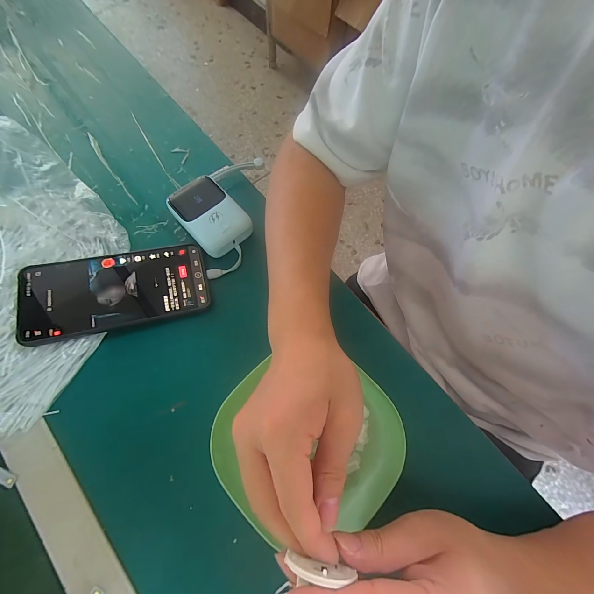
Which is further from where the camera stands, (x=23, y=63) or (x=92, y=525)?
(x=23, y=63)

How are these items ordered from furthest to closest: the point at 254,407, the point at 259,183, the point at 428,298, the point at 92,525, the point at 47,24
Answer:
the point at 259,183, the point at 47,24, the point at 428,298, the point at 92,525, the point at 254,407

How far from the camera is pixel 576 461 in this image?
12.68 inches

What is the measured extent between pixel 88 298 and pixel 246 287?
148 mm

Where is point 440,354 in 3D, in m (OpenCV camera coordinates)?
(0.173, 0.069, 0.334)

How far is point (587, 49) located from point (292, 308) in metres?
0.198

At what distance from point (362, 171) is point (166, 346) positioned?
260mm

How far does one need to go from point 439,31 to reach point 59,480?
16.64 inches

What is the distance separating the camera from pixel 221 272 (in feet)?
0.975

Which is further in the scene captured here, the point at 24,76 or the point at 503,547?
the point at 24,76

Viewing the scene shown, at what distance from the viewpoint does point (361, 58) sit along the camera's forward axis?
0.683 ft

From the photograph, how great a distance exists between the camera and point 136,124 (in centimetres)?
36.4

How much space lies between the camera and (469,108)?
6.94 inches

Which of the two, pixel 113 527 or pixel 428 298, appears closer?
pixel 113 527

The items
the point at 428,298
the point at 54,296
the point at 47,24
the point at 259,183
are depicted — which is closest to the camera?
the point at 54,296

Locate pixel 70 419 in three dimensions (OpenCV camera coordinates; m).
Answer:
(-0.207, 0.112, 0.253)

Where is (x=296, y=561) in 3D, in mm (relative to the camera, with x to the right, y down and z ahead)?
(0, 140, 147)

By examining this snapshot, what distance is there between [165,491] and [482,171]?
351mm

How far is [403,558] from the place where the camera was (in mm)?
156

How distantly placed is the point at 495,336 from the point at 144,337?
34.9 cm

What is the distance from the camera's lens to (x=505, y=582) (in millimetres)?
157

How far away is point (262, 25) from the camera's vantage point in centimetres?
179.6

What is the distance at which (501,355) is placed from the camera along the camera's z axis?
0.934 ft
